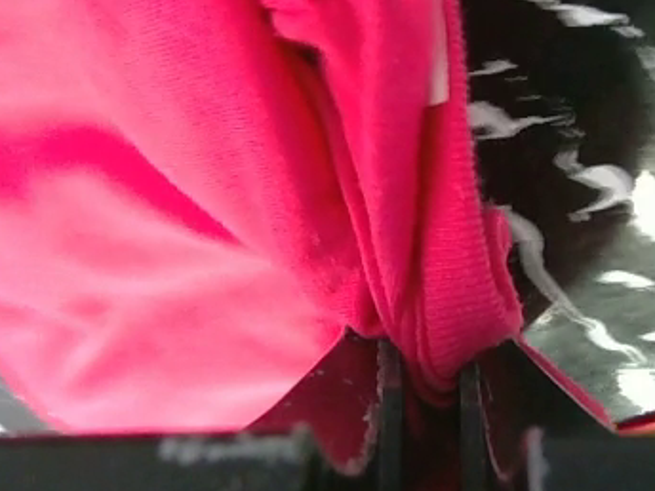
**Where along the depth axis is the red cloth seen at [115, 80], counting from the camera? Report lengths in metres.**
0.12 metres.

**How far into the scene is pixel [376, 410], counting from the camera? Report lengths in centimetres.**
9 centimetres.

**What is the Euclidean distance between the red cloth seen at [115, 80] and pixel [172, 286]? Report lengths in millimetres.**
56 millimetres.

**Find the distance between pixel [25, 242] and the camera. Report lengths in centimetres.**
17 centimetres.

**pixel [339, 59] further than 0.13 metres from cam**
No.

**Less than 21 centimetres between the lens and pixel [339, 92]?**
Yes.

